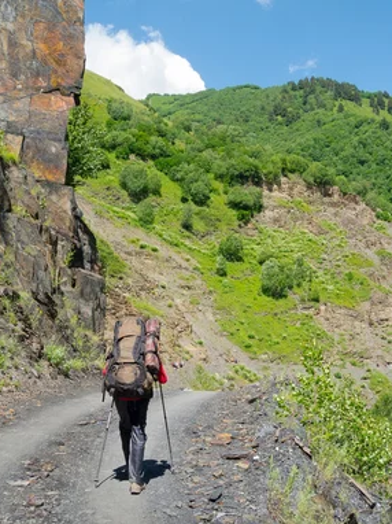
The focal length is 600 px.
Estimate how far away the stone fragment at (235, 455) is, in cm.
868.0
